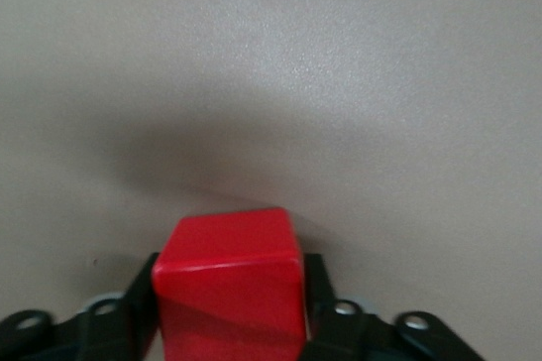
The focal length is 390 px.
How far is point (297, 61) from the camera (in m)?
0.15
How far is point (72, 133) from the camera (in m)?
0.15
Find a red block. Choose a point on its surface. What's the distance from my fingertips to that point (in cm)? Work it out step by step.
Where the fingertips would meet: at (236, 273), depth ≈ 16.4 cm
Red block: at (228, 273), depth ≈ 12.4 cm
Ahead = object depth - fingertip depth = 12.4 - 16.4 = -4.0 cm
Right of the fingertips ≈ 0.0 cm
Down from the fingertips ≈ -1.5 cm
Total distance = √(ahead² + right² + down²) = √((-4.0)² + 0.0² + (-1.5)²) = 4.3 cm
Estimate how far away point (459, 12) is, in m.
0.15
